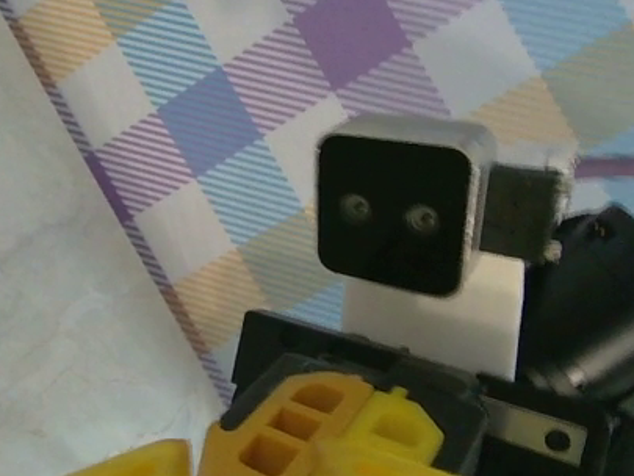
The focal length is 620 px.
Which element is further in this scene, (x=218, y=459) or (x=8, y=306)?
(x=8, y=306)

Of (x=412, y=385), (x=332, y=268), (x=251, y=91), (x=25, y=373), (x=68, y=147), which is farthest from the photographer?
(x=251, y=91)

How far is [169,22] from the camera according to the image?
25.64 inches

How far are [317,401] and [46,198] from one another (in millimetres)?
444

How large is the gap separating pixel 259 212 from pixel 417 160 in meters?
0.525

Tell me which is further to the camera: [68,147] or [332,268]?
[68,147]

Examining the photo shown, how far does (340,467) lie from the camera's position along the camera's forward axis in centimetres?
8.1

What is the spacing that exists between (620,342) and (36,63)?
666 mm

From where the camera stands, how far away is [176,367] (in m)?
0.577

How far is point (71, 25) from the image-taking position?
0.664 metres

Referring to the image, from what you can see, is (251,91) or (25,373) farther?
(251,91)

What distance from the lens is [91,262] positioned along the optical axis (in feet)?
1.747

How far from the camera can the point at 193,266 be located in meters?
0.687

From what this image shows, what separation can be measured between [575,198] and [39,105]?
1.765ft

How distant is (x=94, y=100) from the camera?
67.3cm

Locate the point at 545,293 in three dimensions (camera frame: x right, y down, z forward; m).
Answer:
(0.080, 0.020, 0.227)

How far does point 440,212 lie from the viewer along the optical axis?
156 millimetres

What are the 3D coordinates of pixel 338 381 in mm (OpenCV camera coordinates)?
(5, 35, 150)

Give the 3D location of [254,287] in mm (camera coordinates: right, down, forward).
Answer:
(-71, 55, 683)

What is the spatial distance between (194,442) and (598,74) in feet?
1.674

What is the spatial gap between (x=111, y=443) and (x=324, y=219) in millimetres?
340

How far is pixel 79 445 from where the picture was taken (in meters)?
0.400

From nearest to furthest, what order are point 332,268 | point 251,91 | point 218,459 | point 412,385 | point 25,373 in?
point 218,459 < point 412,385 < point 332,268 < point 25,373 < point 251,91
